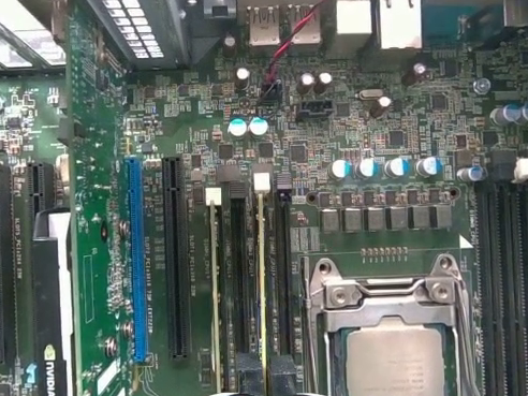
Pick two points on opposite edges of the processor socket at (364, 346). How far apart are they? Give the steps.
True size ≈ 7.6 cm
Opposite edges: (307, 349), (472, 343)
Size in the image = √((472 - 307)² + (349 - 343)²) = 165 px
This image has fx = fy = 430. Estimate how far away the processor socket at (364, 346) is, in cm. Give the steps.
Distance = focal length × true size / size in the image = 430 × 7.6 / 165 = 19.8 cm
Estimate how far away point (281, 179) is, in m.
0.180
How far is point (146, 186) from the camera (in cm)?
19.8
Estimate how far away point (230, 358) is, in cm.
19.4
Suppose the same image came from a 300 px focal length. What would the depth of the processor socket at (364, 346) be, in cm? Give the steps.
Distance = focal length × true size / size in the image = 300 × 7.6 / 165 = 13.8 cm
